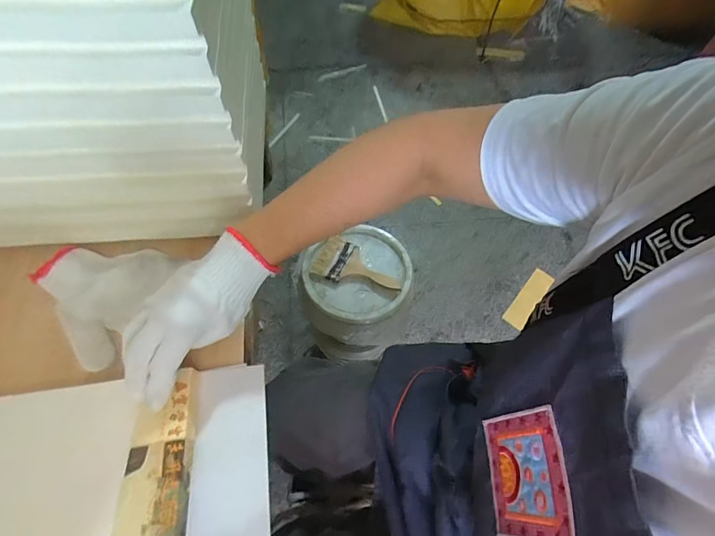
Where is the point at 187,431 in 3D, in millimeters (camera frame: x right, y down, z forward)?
(-151, 145, 337)

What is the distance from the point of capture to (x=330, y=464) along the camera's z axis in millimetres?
535

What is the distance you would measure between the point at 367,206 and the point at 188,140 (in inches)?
6.72

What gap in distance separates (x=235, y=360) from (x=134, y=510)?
0.143m

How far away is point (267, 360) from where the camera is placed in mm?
1192

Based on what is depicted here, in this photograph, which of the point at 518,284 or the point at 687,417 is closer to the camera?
the point at 687,417

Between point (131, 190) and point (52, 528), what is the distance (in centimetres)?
30.4

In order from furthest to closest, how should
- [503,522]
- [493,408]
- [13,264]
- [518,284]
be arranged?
1. [518,284]
2. [13,264]
3. [493,408]
4. [503,522]

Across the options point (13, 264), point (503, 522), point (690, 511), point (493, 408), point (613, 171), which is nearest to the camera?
point (690, 511)

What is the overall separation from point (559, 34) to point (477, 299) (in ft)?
5.945

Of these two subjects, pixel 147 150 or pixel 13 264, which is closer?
pixel 147 150

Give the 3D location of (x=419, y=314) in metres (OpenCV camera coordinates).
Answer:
(0.214, 0.160, 1.308)

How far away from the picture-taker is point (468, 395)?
1.580ft

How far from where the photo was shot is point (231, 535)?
31.6 cm

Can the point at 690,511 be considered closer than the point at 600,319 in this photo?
Yes

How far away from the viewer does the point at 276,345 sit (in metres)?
1.232

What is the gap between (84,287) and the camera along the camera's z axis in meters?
0.411

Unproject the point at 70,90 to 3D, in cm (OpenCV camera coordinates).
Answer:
(-22.7, -14.0, 30.2)

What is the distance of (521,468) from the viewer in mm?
271

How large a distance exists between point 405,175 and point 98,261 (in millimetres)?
350

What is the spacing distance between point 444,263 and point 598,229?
1.188 meters

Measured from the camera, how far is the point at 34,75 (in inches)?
11.54

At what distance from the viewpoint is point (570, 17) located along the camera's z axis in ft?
7.271
